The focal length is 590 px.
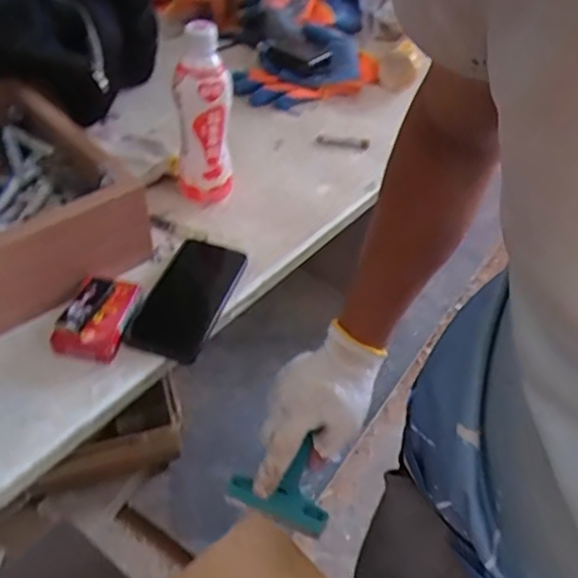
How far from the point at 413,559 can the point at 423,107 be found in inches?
15.52

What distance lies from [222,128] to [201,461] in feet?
2.778

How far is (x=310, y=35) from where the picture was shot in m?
1.012

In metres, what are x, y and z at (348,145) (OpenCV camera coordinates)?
(0.084, -0.201, 0.831)

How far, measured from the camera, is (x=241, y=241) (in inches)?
26.47

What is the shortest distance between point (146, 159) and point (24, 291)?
0.268 meters

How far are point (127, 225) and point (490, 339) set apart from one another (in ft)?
1.212

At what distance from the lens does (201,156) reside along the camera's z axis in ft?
2.237

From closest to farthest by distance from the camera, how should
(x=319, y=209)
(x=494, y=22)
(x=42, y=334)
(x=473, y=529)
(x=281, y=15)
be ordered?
(x=494, y=22)
(x=473, y=529)
(x=42, y=334)
(x=319, y=209)
(x=281, y=15)

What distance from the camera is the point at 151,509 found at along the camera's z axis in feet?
4.004

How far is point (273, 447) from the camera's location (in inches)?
22.18

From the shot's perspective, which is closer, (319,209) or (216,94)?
(216,94)

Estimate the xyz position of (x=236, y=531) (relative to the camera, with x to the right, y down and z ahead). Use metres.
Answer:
(-0.052, 0.238, 0.580)

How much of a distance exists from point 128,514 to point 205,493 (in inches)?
6.34

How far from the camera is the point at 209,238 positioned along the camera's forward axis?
26.62 inches

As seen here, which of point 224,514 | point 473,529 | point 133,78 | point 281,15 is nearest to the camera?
point 473,529

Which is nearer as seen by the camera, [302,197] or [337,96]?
[302,197]

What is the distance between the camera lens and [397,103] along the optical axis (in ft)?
2.973

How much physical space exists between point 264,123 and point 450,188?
42.2 centimetres

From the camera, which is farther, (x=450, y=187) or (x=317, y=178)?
(x=317, y=178)

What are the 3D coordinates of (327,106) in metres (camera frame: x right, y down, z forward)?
(0.060, -0.281, 0.909)

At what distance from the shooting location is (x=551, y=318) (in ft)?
0.908

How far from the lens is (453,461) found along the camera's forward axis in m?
0.431
